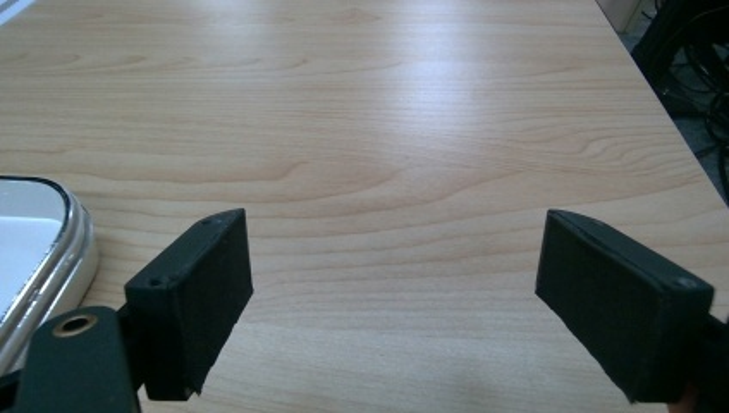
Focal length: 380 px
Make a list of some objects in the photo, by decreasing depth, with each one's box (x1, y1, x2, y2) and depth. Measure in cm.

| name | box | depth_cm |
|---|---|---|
| black cable | [684, 45, 720, 93] | 114.6 |
| black cable | [705, 91, 729, 201] | 114.3 |

